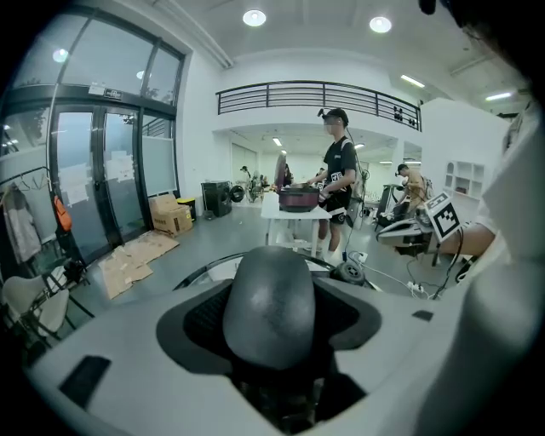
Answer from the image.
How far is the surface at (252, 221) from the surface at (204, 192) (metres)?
1.324 metres
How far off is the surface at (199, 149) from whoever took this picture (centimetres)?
294.0 centimetres
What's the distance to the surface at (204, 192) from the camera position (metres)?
2.790 metres
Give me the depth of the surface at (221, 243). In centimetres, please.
195.4 centimetres
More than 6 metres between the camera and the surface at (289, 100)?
nope
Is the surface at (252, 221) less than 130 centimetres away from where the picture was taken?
nope
